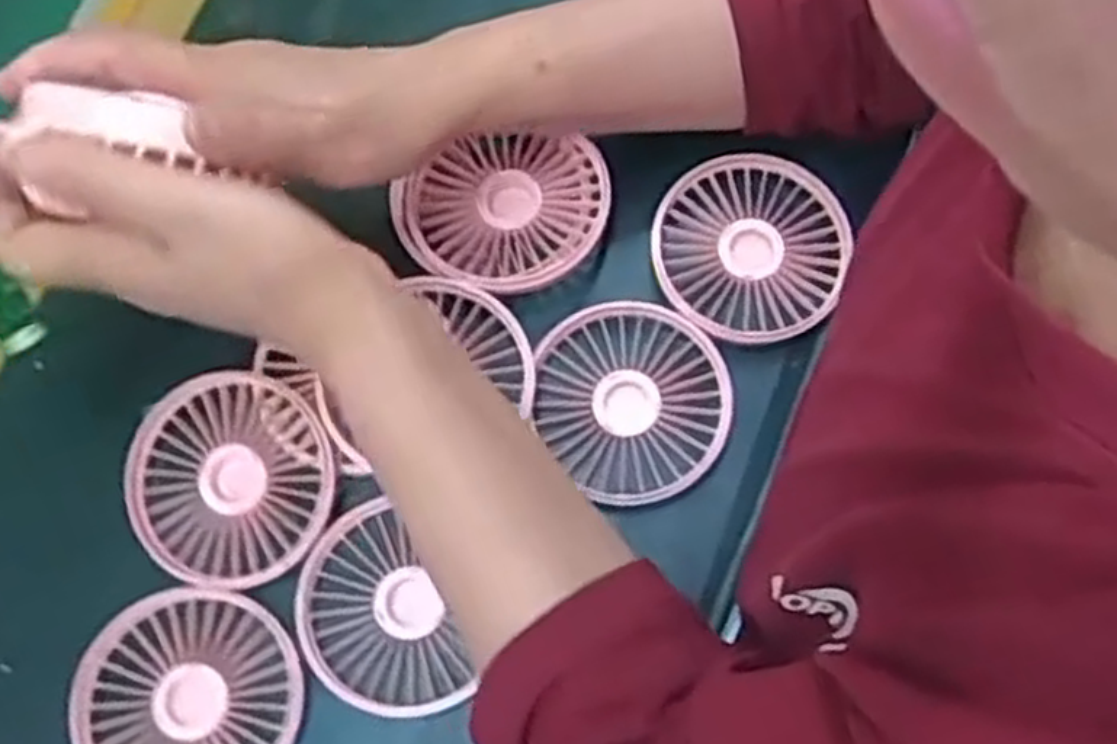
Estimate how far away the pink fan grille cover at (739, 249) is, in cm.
49.7
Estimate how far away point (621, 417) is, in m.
0.472
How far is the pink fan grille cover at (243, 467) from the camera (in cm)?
45.8
